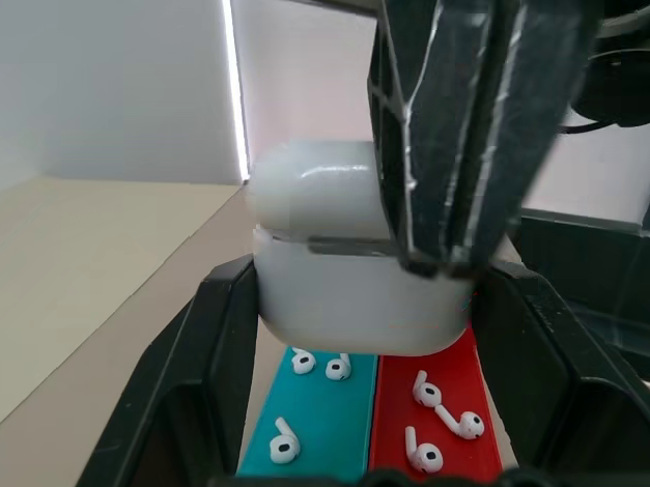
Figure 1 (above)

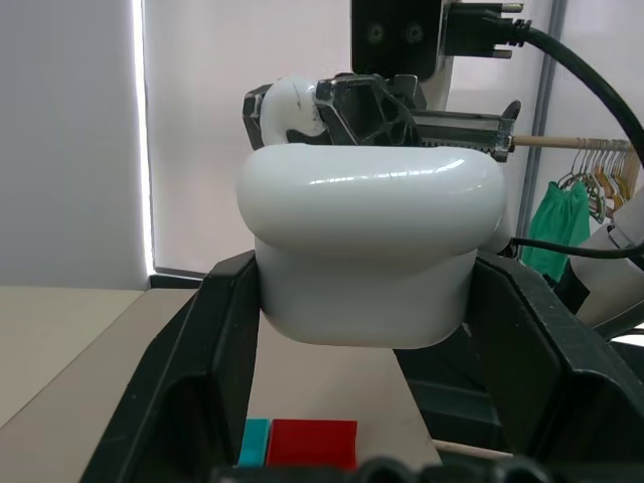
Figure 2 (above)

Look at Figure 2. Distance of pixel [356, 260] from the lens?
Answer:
Approximately 8.5 cm
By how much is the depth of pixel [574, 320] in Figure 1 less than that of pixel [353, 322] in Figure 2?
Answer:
2.4 cm
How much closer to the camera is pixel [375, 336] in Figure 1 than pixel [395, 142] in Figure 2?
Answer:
4.3 cm
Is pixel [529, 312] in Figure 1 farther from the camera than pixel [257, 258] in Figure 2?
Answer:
Nope
